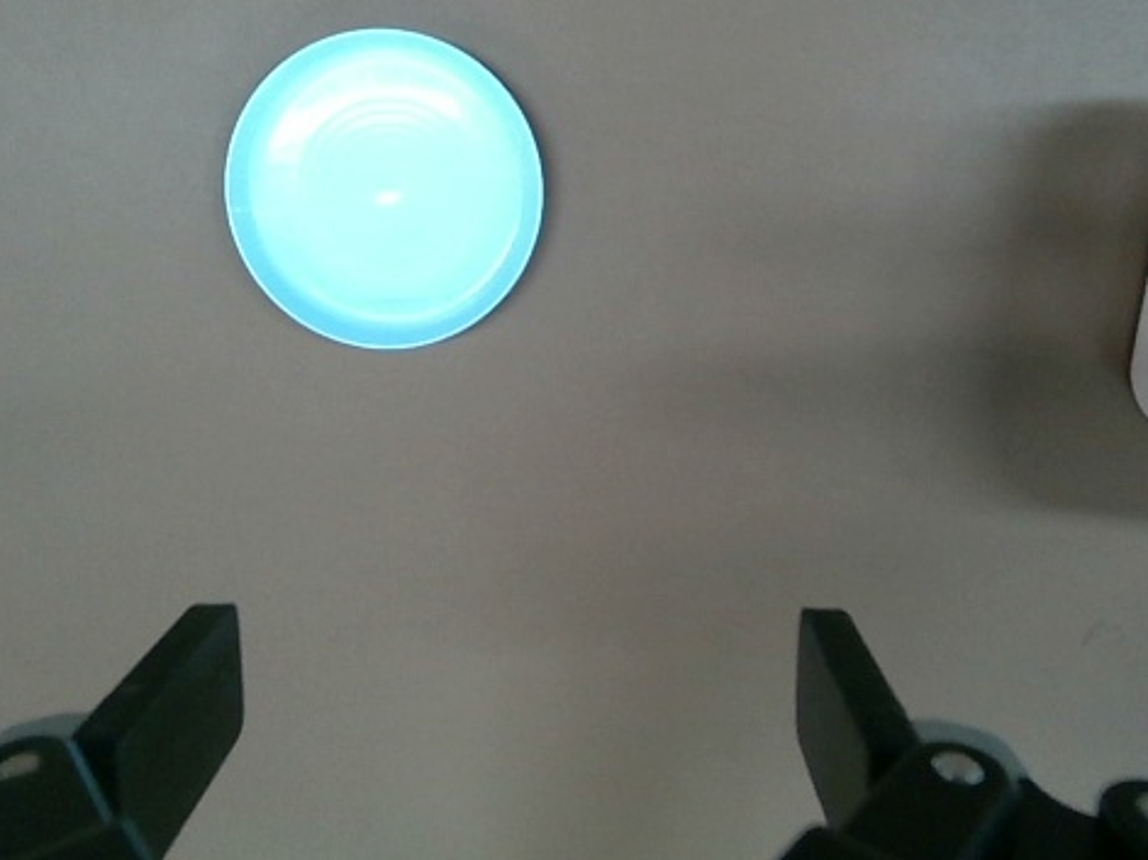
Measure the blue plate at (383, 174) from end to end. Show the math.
Actual size ≈ 18.5 cm
Endpoints: (383, 30), (383, 347)
Size in pixels = 347 - 30 = 317 px
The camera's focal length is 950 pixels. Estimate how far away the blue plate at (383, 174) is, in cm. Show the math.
Depth = focal length · actual size / size in pixels = 950 · 18.5 / 317 = 55.4 cm
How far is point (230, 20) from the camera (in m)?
0.554
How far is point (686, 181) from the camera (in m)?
0.566
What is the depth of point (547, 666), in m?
0.615
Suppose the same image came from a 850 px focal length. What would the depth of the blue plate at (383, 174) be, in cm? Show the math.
Depth = focal length · actual size / size in pixels = 850 · 18.5 / 317 = 49.6 cm
